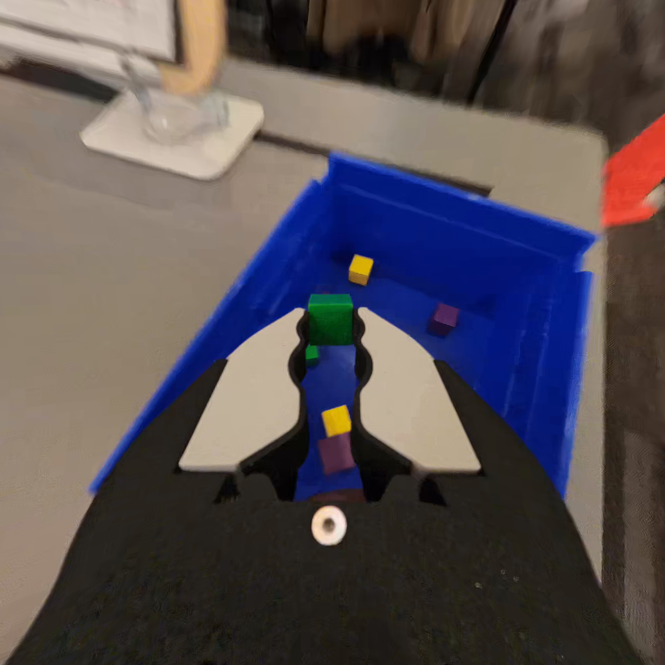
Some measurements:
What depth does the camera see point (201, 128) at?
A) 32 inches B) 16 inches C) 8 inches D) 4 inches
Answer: B
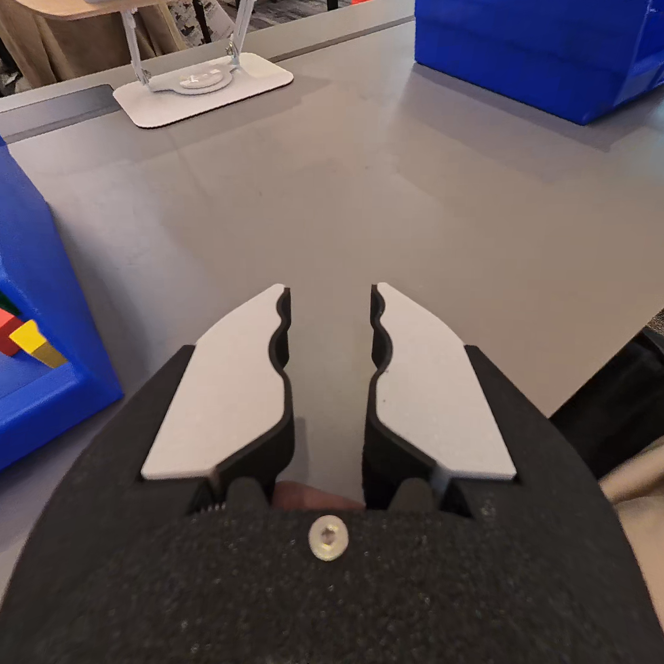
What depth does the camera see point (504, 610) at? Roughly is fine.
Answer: 2 inches.
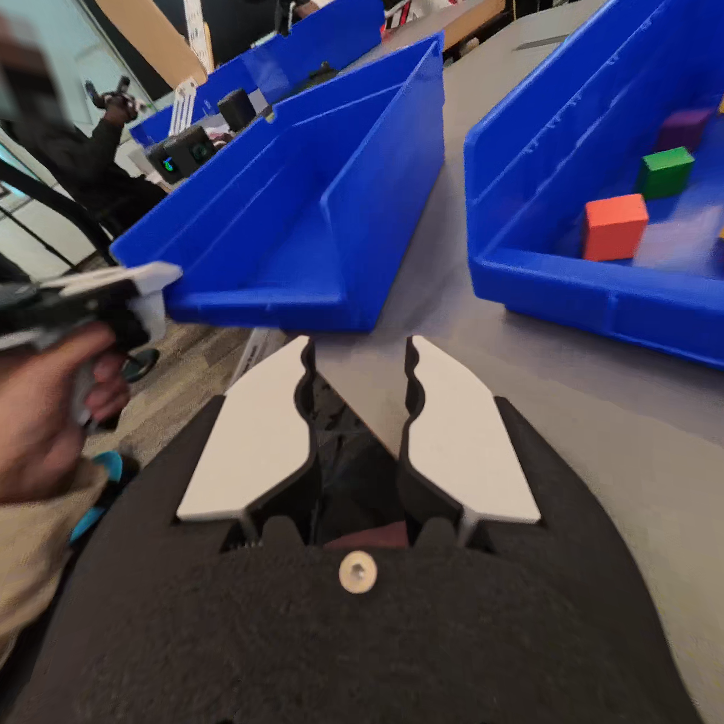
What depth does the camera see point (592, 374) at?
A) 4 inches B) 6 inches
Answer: B
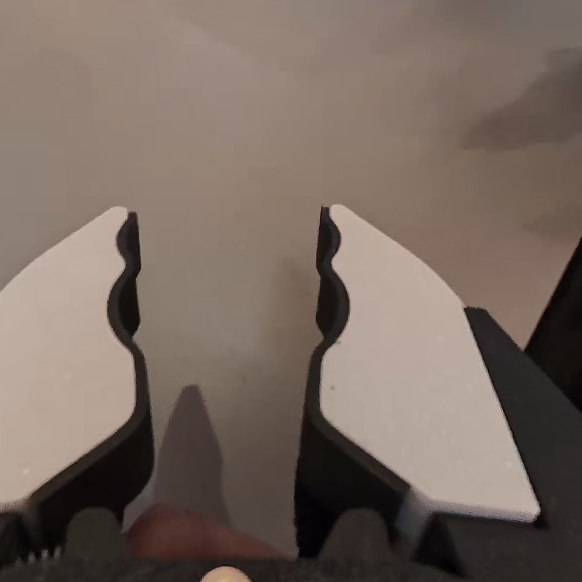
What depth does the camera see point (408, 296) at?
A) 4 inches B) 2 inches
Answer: A
